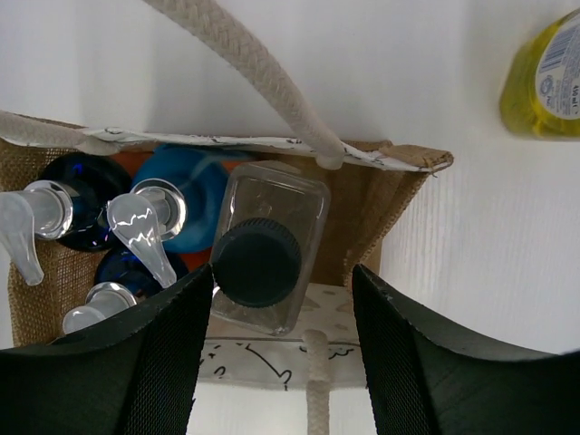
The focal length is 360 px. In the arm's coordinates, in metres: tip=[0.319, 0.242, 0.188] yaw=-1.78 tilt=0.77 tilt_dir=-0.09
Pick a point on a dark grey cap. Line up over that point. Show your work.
Dark grey cap: pixel (261, 258)
Where the gripper would land: (281, 268)
Gap right in the image: about -0.006 m
Gap up in the image: about 0.007 m
Image right, in the arm's axes = (cos(yaw), sin(yaw)) = (cos(-1.78), sin(-1.78)) = (-0.208, -0.978)
Image up, in the arm's axes = (-sin(yaw), cos(yaw)) = (0.978, -0.208)
Move = gap right * image right + gap up * image up = -0.006 * (-0.208, -0.978) + 0.007 * (0.978, -0.208) = (0.008, 0.004) m
Goal = tip + move = (0.319, 0.242) + (0.008, 0.004) = (0.327, 0.246) m
Length of the move = sqrt(0.008^2 + 0.004^2) = 0.009 m
Already lined up (within 0.02 m)? 0.009 < 0.02, so yes
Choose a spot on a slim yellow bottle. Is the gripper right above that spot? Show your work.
Slim yellow bottle: pixel (548, 82)
Where the gripper would land: (281, 268)
Gap right in the image: about 0.160 m
Gap up in the image: about 0.102 m
Image right, in the arm's axes = (cos(yaw), sin(yaw)) = (cos(-1.78), sin(-1.78)) = (-0.208, -0.978)
Image up, in the arm's axes = (-sin(yaw), cos(yaw)) = (0.978, -0.208)
Move = gap right * image right + gap up * image up = 0.160 * (-0.208, -0.978) + 0.102 * (0.978, -0.208) = (0.066, -0.178) m
Goal = tip + move = (0.319, 0.242) + (0.066, -0.178) = (0.385, 0.064) m
Length of the move = sqrt(0.066^2 + (-0.178)^2) = 0.190 m
Lined up (within 0.02 m)? 0.190 >= 0.02, so no
